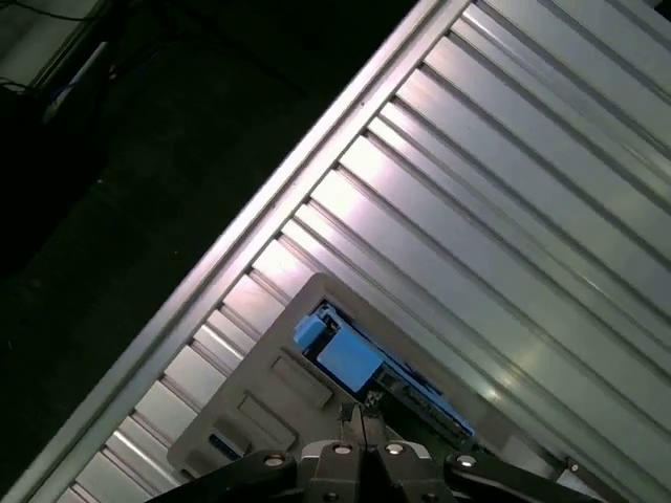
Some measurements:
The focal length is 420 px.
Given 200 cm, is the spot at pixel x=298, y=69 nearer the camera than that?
Yes.
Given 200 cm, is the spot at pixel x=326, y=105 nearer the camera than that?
Yes.
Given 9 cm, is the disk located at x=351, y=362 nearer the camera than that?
No.
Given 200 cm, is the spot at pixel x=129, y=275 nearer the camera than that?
Yes.
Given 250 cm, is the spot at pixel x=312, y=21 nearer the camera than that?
Yes.
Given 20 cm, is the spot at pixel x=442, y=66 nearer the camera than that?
No.
